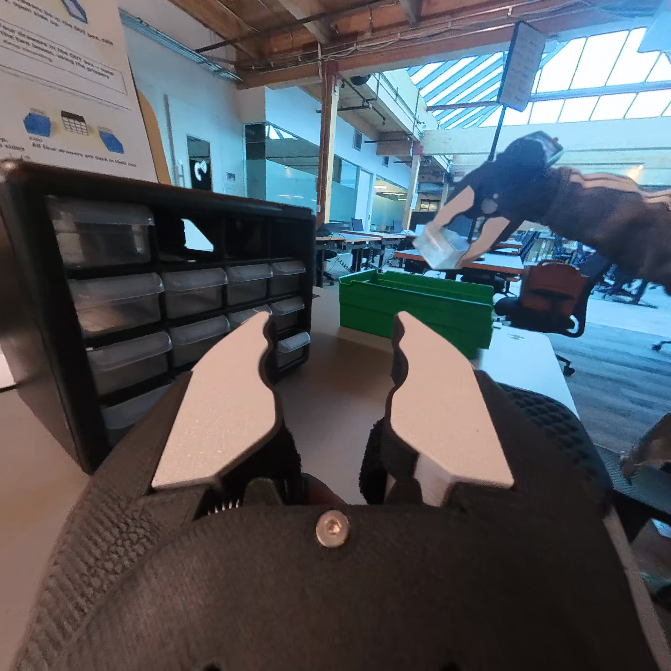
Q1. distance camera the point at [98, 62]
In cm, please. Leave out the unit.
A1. 38.0

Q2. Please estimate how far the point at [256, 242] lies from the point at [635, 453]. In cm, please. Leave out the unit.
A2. 52.5

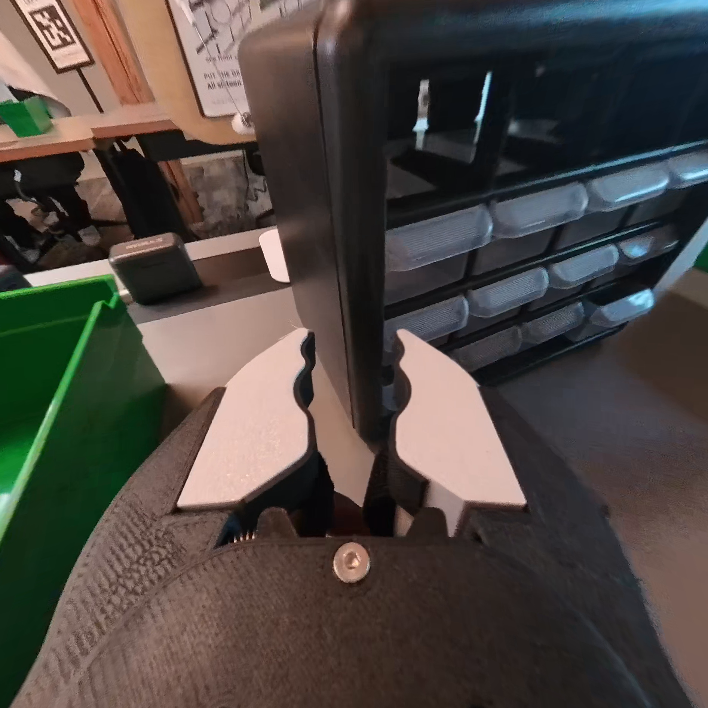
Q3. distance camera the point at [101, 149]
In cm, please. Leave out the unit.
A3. 129.5

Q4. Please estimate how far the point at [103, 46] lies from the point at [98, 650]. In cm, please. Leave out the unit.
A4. 270.0

